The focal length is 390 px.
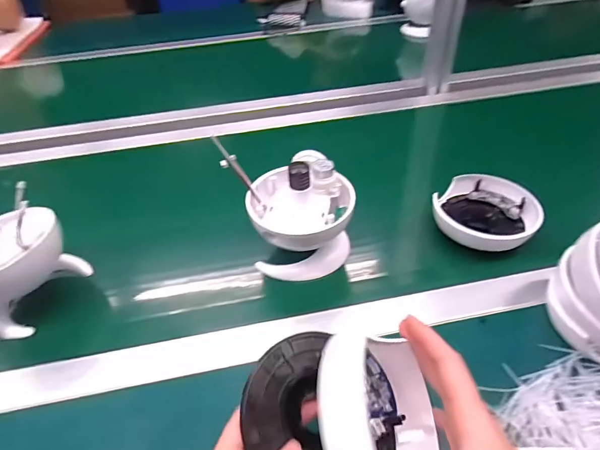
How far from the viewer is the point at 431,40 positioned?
2.359 ft

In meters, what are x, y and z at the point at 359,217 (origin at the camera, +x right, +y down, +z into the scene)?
(0.171, -0.021, 1.134)

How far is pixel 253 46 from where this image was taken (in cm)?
158.7

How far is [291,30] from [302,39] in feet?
1.428

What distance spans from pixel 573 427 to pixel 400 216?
2.540 feet

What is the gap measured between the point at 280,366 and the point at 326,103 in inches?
26.66

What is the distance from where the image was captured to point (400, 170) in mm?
987

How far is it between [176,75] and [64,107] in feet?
1.443

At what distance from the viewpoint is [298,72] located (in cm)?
163.1

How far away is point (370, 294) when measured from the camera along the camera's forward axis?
1.210 m

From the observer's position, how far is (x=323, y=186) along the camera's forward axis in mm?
442

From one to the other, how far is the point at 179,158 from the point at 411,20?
72.1cm

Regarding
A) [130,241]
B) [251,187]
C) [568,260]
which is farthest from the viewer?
[130,241]

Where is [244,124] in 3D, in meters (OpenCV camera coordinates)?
(-0.120, -0.219, 0.857)

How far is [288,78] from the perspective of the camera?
65.34 inches

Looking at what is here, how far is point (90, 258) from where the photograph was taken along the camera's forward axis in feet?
2.171

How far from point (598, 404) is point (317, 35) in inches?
58.22

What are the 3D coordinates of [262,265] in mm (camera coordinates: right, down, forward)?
(-44, 47, 463)

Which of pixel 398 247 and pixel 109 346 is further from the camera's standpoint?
pixel 398 247

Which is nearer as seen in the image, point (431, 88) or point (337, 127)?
point (431, 88)

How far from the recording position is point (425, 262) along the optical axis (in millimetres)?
1083

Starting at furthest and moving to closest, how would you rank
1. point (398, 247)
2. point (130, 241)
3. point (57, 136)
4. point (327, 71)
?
point (327, 71) > point (398, 247) > point (57, 136) > point (130, 241)

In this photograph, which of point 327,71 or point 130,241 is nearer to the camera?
point 130,241
